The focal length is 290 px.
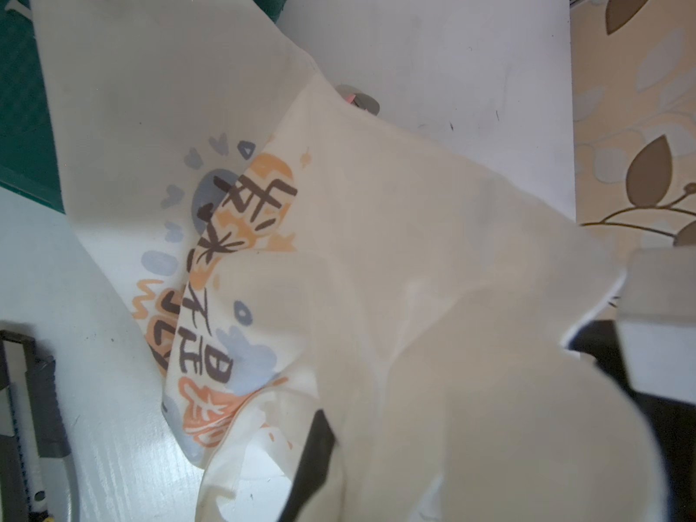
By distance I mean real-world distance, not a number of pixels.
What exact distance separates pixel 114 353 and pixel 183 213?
10.8cm

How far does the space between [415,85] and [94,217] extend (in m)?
0.320

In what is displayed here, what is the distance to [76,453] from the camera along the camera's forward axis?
7.39 inches

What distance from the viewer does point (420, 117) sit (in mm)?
334

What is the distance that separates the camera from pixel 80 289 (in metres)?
0.185

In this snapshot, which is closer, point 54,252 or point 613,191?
point 54,252

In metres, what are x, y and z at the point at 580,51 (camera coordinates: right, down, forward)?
(0.440, -0.372, 0.562)

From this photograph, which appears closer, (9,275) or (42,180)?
(42,180)

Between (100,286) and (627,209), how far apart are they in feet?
2.538

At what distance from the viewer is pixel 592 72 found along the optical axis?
0.555 metres

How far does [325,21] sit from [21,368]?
335 mm

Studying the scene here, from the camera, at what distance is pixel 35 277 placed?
6.83 inches

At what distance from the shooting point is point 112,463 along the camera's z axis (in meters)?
0.198

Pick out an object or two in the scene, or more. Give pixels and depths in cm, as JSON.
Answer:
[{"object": "dark grey knife", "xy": [26, 407], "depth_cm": 16.8}]

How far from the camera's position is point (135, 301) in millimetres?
177

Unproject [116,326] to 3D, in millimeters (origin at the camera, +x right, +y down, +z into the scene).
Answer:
(-160, 42, 196)

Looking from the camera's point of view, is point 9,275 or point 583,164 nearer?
point 9,275

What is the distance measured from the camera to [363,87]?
293 mm
